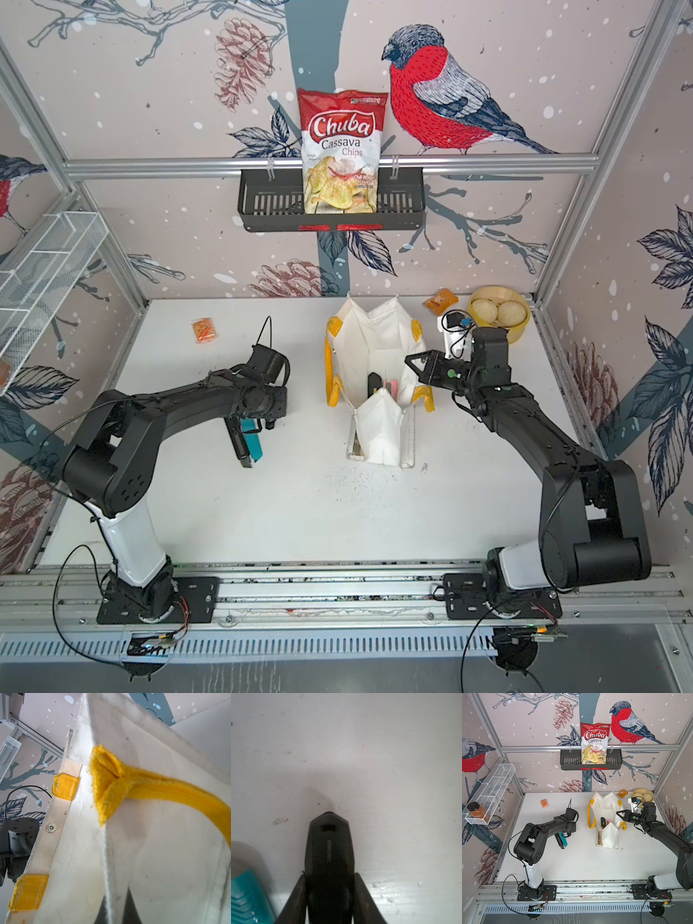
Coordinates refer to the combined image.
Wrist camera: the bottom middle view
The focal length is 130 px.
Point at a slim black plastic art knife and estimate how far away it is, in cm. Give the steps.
Pixel: (329, 849)
Edge pixels: (305, 867), (354, 867)
Apparent span = 354 - 305 = 49 px
True span ≈ 3.2 cm
Distance = focal length × true span / apparent span = 130 × 3.2 / 49 = 8.5 cm
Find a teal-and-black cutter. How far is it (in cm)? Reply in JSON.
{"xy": [231, 893], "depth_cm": 9.1}
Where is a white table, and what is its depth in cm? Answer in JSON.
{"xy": [403, 772], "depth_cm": 10.6}
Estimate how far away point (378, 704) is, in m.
0.11
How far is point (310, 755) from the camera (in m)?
0.11
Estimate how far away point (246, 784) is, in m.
0.11
